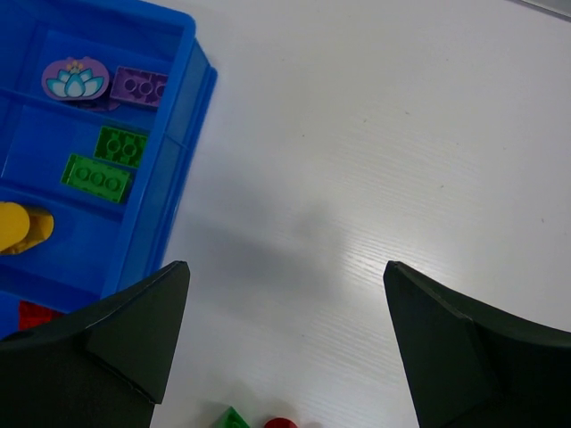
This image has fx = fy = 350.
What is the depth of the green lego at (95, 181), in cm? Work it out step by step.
True size ~ 3.0 cm
Opposite edges: (92, 192), (102, 163)
Size in pixels = sqrt((102 - 92)**2 + (192 - 163)**2) = 31 px
Distance = focal length * true size / size in pixels = 350 * 3.0 / 31 = 33.9 cm
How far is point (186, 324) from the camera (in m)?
0.34
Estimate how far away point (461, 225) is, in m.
0.34
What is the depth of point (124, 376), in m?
0.09
